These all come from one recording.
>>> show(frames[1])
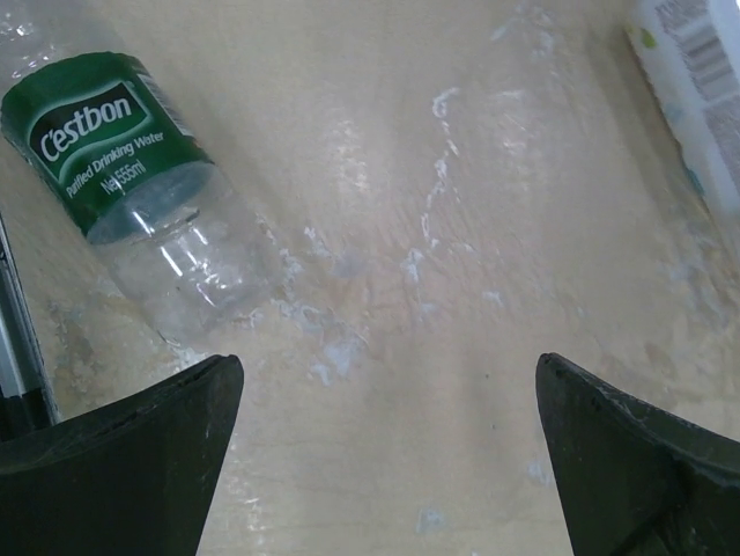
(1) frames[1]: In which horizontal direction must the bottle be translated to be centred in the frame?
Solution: right
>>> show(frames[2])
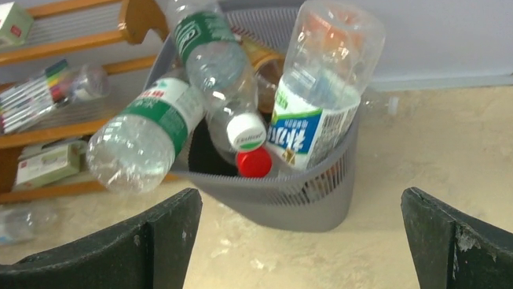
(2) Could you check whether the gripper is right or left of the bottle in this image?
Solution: right
